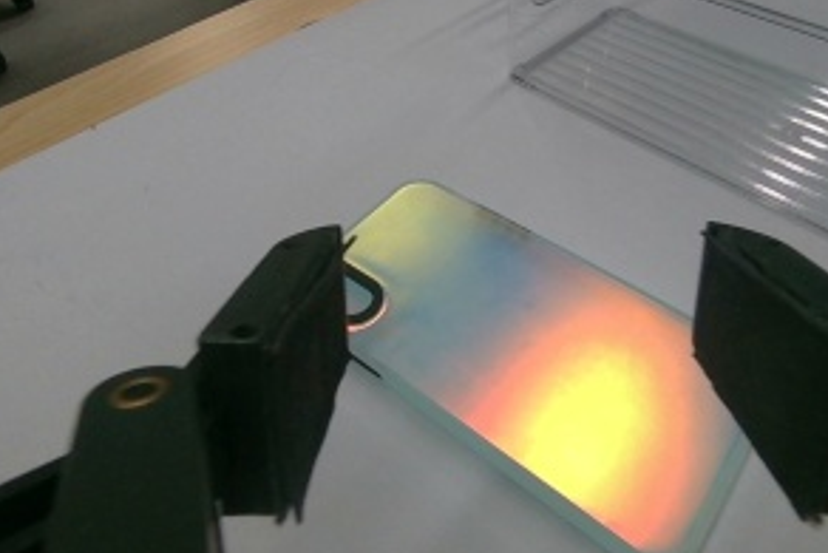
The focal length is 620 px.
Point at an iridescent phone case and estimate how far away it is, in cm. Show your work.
Position in the image: (534, 353)
Opposite edges: (361, 224), (727, 493)
Span in the image = sqrt((727 - 361)^2 + (493 - 224)^2) = 454 px
Actual span: about 14.9 cm
Depth = focal length * actual span / span in the image = 620 * 14.9 / 454 = 20.3 cm
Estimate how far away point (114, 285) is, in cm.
22.9
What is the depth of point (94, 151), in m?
0.28
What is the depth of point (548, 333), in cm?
20.5
